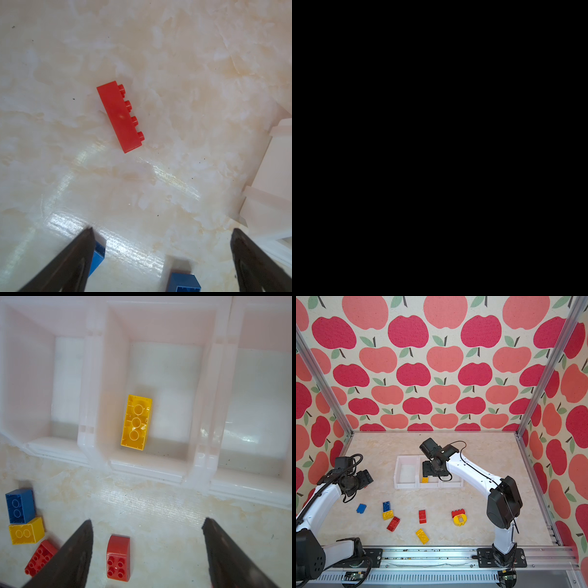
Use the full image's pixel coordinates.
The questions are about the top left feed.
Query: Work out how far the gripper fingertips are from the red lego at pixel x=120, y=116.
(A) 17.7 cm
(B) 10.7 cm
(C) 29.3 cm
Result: (B)
